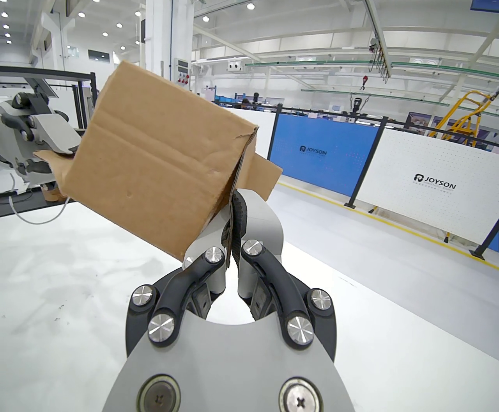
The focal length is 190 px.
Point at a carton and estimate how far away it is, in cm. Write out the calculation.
Pixel: (161, 158)
Opposite edges: (122, 227), (197, 96)
Apparent size = √((197 − 122)² + (227 − 96)²) = 151 px
Physical size ≈ 10.0 cm
Depth = focal length × physical size / apparent size = 190 × 10.0 / 151 = 12.6 cm
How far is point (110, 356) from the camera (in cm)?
22.8
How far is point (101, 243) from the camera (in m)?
0.40
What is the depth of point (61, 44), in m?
3.79
